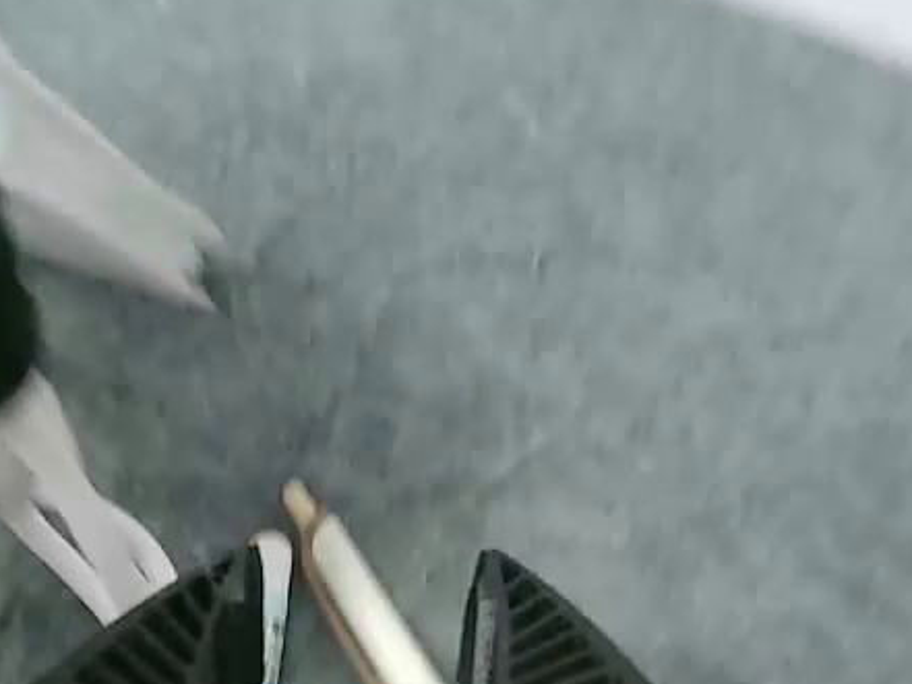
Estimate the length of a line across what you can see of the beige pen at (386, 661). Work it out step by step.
Actual size ≈ 1.6 cm
Opposite edges: (361, 678), (418, 640)
Size in the image = √((418 - 361)² + (678 - 640)²) = 69 px
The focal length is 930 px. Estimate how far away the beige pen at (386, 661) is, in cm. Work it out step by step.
Distance from the camera = focal length · actual size / size in the image = 930 · 1.6 / 69 = 21.6 cm
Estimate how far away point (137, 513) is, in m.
0.244
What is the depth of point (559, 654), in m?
0.105
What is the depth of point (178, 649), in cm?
10.5
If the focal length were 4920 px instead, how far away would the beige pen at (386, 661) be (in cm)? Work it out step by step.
Distance from the camera = focal length · actual size / size in the image = 4920 · 1.6 / 69 = 114.1 cm
